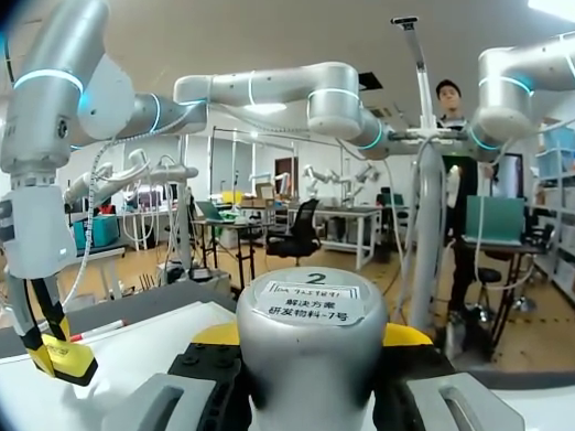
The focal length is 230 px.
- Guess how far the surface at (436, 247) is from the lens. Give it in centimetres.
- About 76.5 cm.
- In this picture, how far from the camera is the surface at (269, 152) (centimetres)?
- About 527.0 cm from the camera.
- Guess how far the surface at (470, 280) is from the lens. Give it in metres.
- Depth: 1.322 m.
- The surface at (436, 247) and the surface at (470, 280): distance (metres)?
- Straight line: 1.050 m.
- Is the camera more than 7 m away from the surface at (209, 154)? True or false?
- False.
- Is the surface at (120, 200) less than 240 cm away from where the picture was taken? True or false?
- False.
